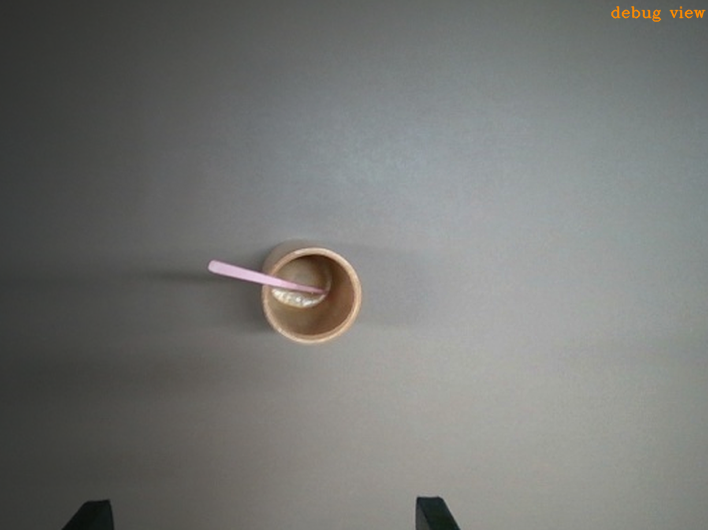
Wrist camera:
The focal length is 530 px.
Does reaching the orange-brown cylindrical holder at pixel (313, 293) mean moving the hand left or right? Hmm, right.
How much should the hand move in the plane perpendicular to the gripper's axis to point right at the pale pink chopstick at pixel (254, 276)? Translate 21 millimeters left and 62 millimeters up.
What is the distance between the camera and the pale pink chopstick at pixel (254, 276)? Looks like 398 millimeters.
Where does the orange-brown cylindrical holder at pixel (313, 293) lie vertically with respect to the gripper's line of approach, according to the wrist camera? 40 millimeters up in the wrist view.
